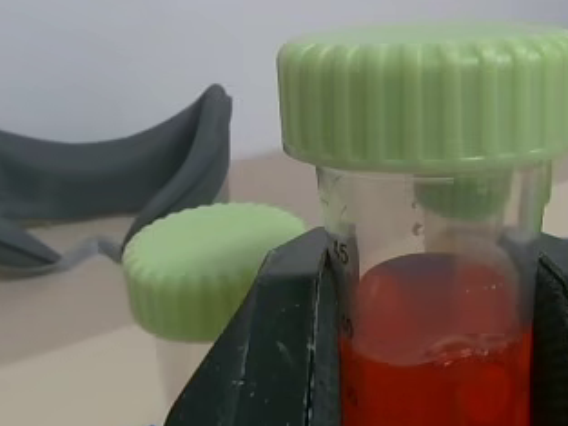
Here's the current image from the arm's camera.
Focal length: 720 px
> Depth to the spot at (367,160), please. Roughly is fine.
7 cm
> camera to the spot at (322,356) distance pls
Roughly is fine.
7 cm
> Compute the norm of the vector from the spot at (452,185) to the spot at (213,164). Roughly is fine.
35 cm
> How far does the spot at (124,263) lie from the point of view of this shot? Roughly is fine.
13 cm
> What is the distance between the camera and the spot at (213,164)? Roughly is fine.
42 cm
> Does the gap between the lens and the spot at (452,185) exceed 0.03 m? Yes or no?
yes
